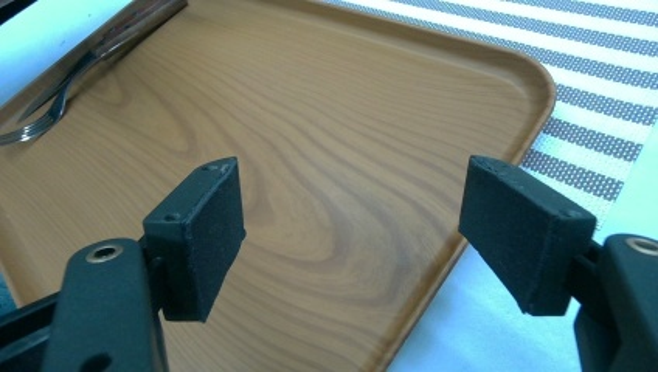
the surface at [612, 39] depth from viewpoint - 18 cm.
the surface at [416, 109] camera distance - 19 cm.
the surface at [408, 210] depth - 16 cm.
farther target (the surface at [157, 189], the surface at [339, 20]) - The surface at [339, 20].
